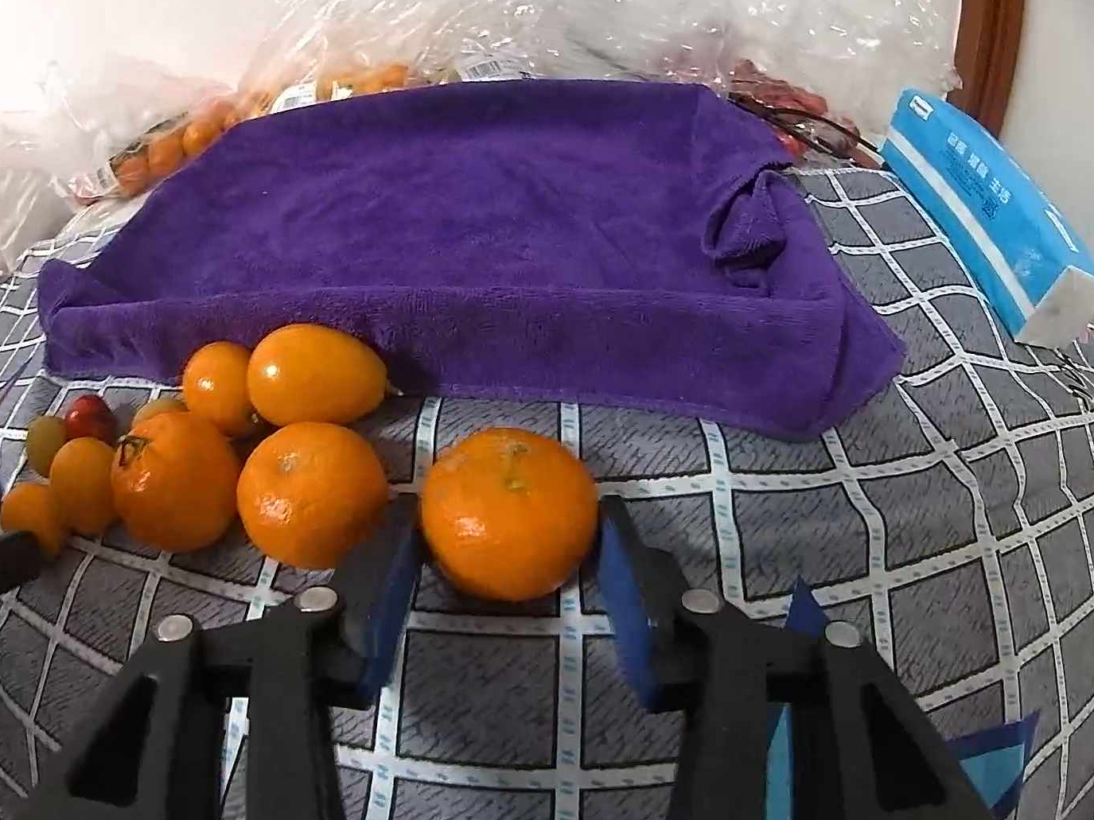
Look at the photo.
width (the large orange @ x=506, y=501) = 3.9 centimeters
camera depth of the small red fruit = 14.6 centimeters
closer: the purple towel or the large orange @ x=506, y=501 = the large orange
